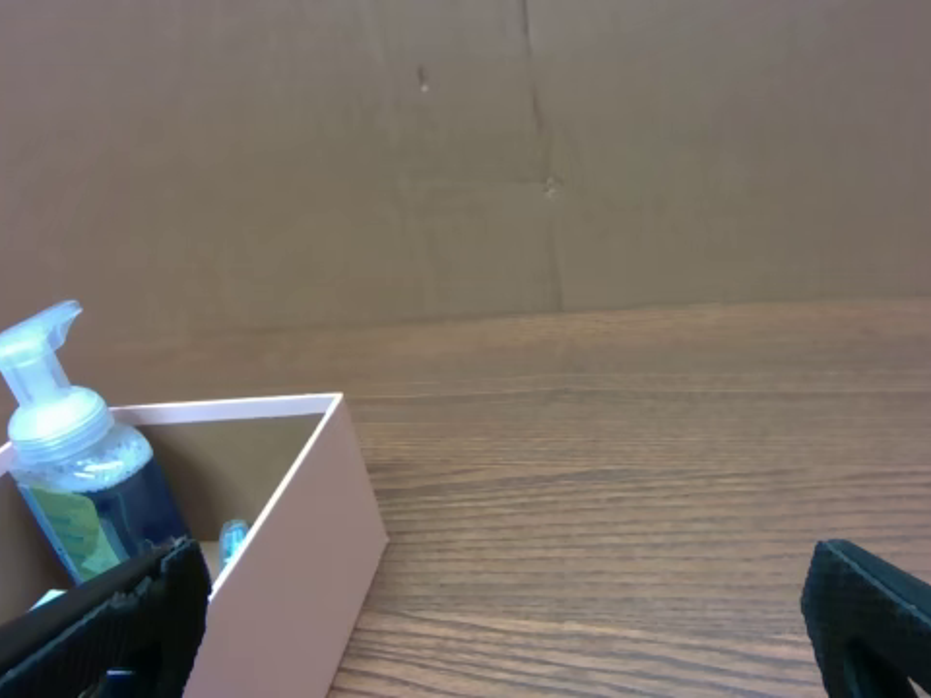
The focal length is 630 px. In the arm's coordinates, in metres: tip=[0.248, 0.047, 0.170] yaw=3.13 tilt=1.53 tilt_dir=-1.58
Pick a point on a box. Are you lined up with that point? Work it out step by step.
Box: pixel (258, 456)
Going straight down, the gripper lands: below the picture
Gap right in the picture: about -0.157 m
Gap up in the picture: about 0.221 m
Picture right, in the arm's axes = (cos(yaw), sin(yaw)) = (cos(3.13), sin(3.13)) = (-1.000, 0.012)
Picture up, in the arm's axes = (-sin(yaw), cos(yaw)) = (-0.012, -1.000)
Move = gap right * picture right + gap up * picture up = -0.157 * (-1.000, 0.012) + 0.221 * (-0.012, -1.000) = (0.154, -0.223) m
New position = tip + move = (0.248, 0.047) + (0.154, -0.223) = (0.402, -0.176) m
Length of the move = sqrt(0.154^2 + (-0.223)^2) = 0.271 m
Lined up (within 0.02 m)? 0.271 >= 0.02, so no
